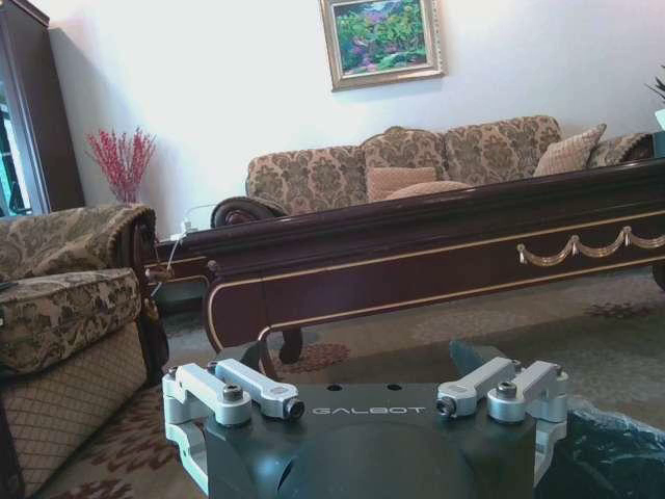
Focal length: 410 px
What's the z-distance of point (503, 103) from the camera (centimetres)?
approximately 294.0 centimetres
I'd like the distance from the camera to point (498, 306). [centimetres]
approximately 181.1 centimetres
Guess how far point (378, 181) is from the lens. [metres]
approximately 2.530 metres
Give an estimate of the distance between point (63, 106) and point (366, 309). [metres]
approximately 2.921 metres
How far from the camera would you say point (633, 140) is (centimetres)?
approximately 200.9 centimetres
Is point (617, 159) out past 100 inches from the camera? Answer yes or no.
no
